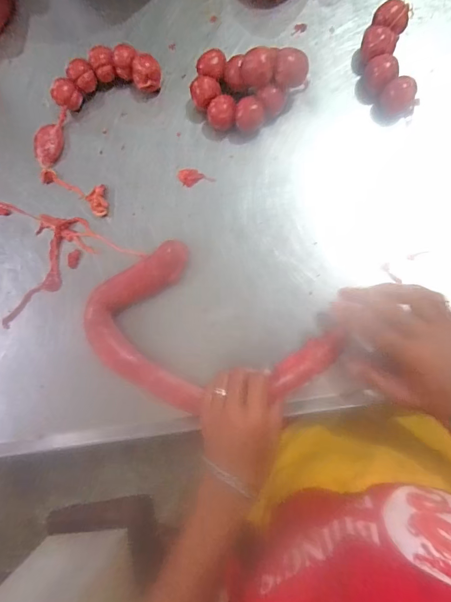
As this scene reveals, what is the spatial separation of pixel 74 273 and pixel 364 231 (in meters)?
0.364

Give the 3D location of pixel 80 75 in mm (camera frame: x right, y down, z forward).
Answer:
(-176, -274, 445)

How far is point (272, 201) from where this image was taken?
1.448 feet

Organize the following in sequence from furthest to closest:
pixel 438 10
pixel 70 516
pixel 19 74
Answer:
pixel 70 516 > pixel 19 74 > pixel 438 10

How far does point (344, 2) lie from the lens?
0.430 m

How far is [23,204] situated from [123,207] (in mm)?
138

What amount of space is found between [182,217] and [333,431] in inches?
13.16

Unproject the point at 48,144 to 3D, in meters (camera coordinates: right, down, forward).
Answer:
(-0.226, -0.199, 0.466)

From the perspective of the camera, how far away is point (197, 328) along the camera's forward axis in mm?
444

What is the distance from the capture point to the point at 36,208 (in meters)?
0.479

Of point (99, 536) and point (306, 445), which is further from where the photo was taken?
point (99, 536)

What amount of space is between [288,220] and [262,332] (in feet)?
0.451

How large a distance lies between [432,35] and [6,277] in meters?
0.598

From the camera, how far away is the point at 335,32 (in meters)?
0.430

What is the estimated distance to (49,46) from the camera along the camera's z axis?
0.485 metres

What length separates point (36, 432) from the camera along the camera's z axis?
46.9 centimetres

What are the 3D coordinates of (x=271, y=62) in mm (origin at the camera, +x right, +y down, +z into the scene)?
(49, -255, 392)

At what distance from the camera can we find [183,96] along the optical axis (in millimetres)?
454

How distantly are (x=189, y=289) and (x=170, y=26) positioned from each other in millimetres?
335

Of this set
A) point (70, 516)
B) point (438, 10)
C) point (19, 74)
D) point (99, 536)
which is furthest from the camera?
point (70, 516)

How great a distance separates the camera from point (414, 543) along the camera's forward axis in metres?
0.243

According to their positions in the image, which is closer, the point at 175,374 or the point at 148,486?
the point at 175,374

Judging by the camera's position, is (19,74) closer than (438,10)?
No
